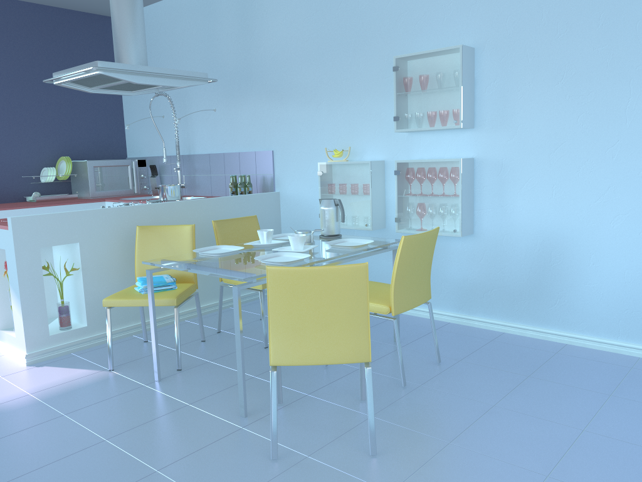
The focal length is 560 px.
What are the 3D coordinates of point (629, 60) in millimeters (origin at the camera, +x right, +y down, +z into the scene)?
(1488, -869, 2680)

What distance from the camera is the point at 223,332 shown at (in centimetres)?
345

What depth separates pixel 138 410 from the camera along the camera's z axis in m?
2.40

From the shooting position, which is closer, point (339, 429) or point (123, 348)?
point (339, 429)

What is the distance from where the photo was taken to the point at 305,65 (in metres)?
4.01

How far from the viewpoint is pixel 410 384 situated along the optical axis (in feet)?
8.46

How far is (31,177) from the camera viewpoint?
5.04 m

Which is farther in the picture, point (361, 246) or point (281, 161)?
point (281, 161)

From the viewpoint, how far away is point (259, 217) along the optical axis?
13.8 ft

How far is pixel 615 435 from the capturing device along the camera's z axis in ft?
6.75

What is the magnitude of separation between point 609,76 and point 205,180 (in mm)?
3288

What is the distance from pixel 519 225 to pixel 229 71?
8.79 ft

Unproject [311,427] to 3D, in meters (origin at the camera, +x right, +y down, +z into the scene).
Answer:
(-0.04, 0.74, 2.20)

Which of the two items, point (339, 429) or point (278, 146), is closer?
point (339, 429)

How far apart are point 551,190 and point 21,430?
2.77m

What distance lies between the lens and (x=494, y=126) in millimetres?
3157

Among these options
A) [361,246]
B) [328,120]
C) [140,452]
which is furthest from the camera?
[328,120]

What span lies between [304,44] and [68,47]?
2.59 metres

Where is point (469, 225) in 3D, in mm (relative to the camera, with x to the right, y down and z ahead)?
(874, -91, 3277)

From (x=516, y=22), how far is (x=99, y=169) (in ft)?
12.5

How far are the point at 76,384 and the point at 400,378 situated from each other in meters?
1.57

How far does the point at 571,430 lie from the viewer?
210cm

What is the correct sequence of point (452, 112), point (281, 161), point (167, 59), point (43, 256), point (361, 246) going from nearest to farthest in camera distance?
point (361, 246)
point (452, 112)
point (43, 256)
point (281, 161)
point (167, 59)
